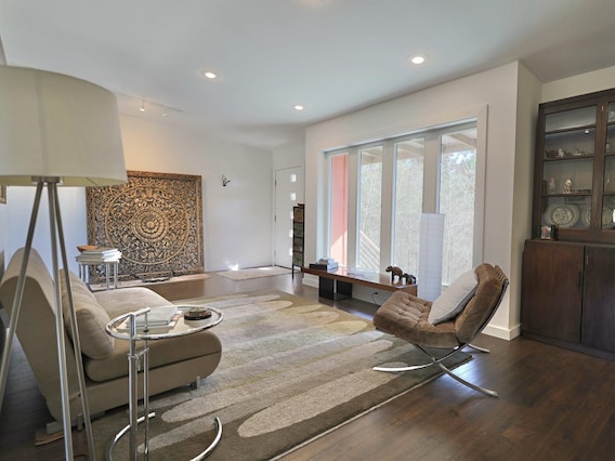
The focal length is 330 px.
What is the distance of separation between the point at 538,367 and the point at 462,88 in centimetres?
277

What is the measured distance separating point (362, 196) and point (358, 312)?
5.77 feet

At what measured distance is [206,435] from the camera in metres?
1.77

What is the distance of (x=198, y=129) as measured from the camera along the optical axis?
6512 mm

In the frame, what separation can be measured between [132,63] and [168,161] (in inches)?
111

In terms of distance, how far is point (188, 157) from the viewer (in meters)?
6.60

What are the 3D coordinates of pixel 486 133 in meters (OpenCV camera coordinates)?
(1.81, -0.98, 3.24)

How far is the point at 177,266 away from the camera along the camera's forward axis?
21.1 ft

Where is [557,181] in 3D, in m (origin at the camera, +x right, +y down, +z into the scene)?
(2.52, -0.50, 3.22)

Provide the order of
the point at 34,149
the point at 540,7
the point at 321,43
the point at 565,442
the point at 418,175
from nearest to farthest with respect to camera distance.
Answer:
the point at 34,149 → the point at 565,442 → the point at 540,7 → the point at 321,43 → the point at 418,175

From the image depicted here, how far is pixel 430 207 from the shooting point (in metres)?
3.90

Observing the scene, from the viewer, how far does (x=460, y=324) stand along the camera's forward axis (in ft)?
7.23

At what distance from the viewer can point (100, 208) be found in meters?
5.72

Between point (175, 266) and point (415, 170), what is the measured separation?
4791 millimetres

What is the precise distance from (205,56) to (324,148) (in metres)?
2.34

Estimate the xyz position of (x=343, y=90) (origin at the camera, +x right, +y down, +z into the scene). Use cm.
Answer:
(45, -170, 396)

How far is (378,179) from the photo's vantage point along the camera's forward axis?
183 inches

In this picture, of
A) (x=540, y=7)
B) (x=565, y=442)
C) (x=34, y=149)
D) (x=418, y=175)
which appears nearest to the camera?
(x=34, y=149)

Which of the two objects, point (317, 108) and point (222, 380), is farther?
point (317, 108)

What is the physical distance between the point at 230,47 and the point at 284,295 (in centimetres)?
313

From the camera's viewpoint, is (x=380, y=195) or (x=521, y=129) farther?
(x=380, y=195)

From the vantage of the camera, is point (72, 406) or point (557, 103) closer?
point (72, 406)

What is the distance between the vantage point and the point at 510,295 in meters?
3.16
